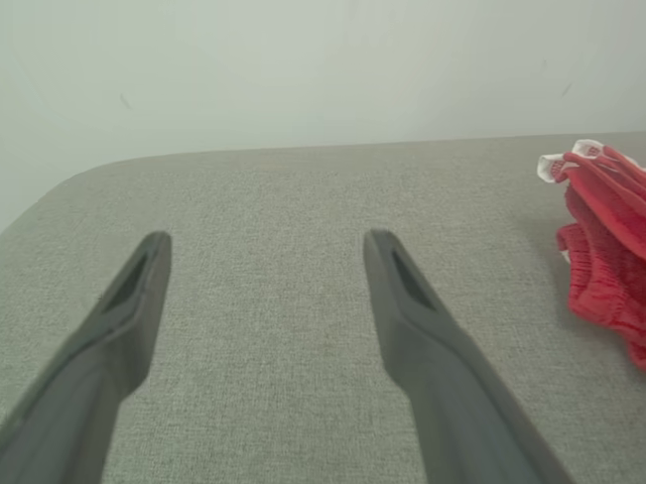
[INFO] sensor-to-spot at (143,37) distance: 60 centimeters
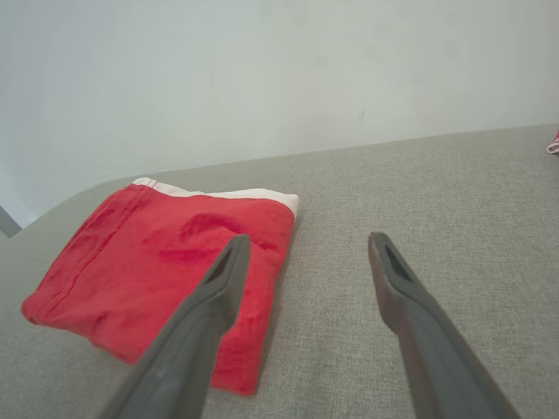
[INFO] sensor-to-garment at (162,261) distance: 22 centimeters
